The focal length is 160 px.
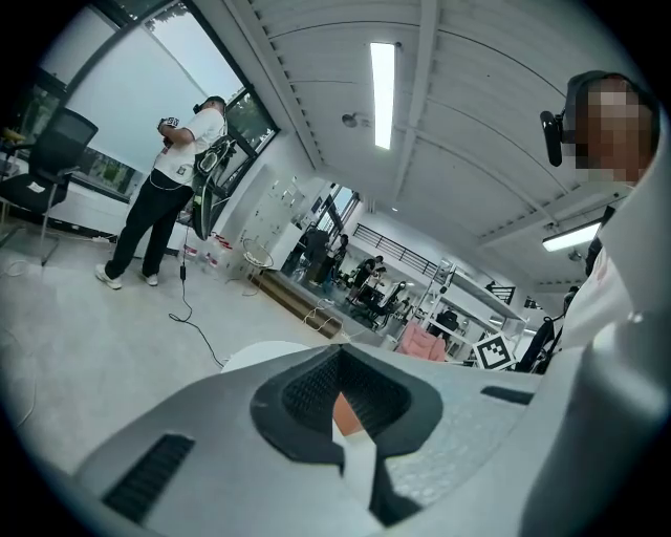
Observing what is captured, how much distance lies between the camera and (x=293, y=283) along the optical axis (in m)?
3.264

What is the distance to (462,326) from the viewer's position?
4.305 m

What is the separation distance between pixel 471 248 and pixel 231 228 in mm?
4449

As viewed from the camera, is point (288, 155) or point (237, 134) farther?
point (288, 155)

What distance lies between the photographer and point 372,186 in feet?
10.432

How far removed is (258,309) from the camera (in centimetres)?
196.0

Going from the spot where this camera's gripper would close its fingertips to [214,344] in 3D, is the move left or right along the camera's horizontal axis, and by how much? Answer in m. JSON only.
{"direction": "left", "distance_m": 1.018}

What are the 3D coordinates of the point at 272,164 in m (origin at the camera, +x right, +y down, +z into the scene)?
(-1.191, -1.814, 2.416)

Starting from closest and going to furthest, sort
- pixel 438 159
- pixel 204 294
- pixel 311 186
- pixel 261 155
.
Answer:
pixel 204 294, pixel 438 159, pixel 261 155, pixel 311 186

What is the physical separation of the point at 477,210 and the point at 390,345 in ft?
9.059

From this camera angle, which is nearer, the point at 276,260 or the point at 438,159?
the point at 438,159

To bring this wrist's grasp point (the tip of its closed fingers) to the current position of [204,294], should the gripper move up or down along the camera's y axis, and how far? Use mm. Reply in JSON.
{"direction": "down", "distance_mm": 272}

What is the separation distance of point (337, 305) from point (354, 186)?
8.735ft

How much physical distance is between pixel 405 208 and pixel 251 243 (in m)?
2.987

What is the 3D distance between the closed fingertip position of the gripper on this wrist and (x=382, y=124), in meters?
2.089

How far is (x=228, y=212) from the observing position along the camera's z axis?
2.223m

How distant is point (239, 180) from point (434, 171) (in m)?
3.170

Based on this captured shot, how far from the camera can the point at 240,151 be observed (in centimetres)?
203.5

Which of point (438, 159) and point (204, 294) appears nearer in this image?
point (204, 294)

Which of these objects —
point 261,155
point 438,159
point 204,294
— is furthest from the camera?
point 261,155

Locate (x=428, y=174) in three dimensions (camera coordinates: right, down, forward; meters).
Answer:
(1.427, -1.463, 2.136)

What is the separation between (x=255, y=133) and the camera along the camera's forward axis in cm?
204.9

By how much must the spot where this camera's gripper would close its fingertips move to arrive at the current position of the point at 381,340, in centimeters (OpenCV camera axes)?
(79.9, 137.7, 271.3)

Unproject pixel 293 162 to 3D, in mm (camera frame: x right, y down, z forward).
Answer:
(-922, -2088, 2785)

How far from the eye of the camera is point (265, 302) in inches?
89.57

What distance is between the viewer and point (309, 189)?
3748 millimetres

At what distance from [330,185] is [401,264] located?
4.086 meters
